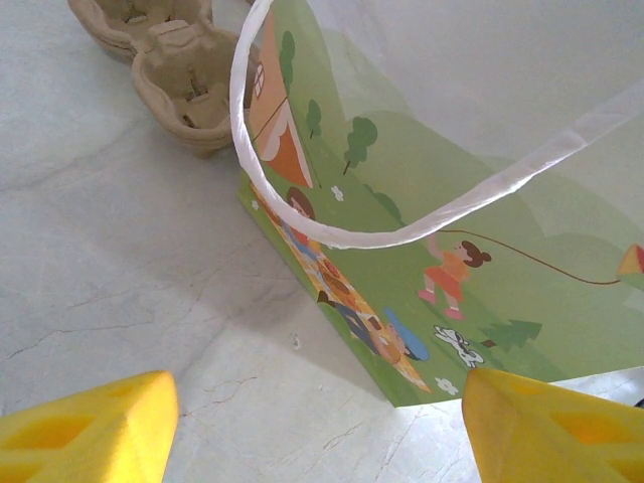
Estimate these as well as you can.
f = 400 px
quick q: the white paper handle at (332, 235) under 0.079 m from the cam?

no

quick q: the spot at pixel (104, 349) under 0.1 m from the cam?

no

quick q: the spot at pixel (366, 420) under 0.6 m from the cam?

yes

quick q: the spot at pixel (515, 278) under 0.075 m from the cam?

no

quick q: the spot at pixel (406, 364) under 0.12 m from the cam?

no

quick q: the spot at pixel (90, 111) under 0.8 m from the cam?

yes

